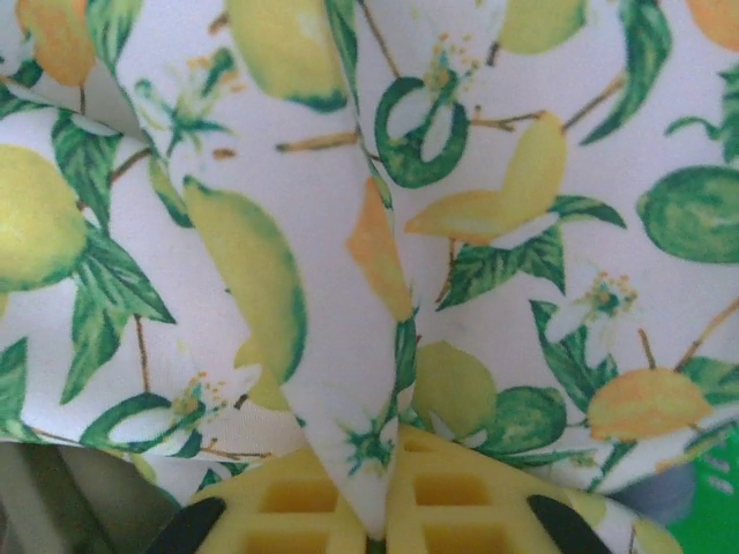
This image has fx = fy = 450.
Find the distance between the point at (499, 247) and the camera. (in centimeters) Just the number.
8.3

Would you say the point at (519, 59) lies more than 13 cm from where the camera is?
no

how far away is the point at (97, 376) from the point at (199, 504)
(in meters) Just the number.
0.032

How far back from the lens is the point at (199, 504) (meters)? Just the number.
0.062

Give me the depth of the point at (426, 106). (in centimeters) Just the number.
7.8

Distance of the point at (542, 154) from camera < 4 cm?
no

